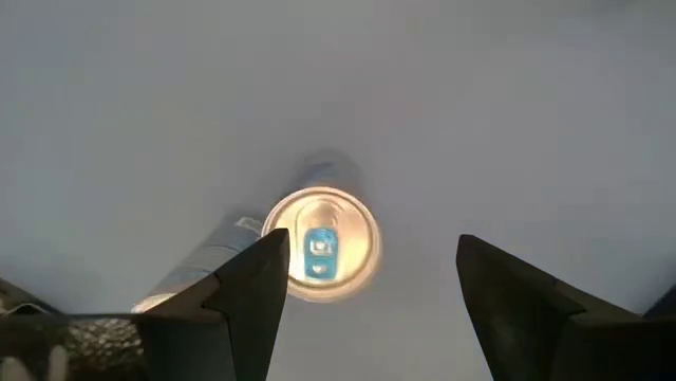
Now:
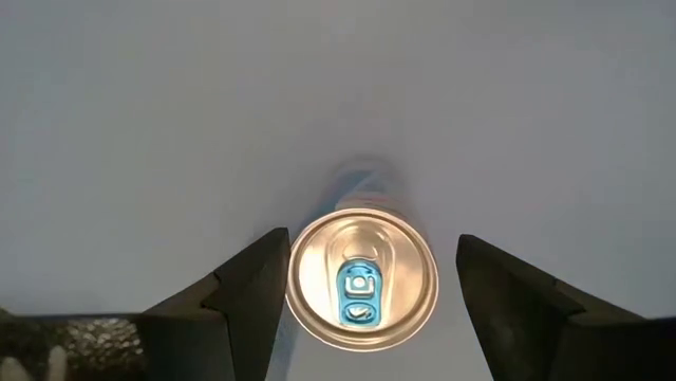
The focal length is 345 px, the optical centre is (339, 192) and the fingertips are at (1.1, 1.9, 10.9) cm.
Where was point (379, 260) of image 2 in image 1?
[336, 227]
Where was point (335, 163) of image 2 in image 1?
[301, 154]
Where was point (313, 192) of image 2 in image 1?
[278, 175]
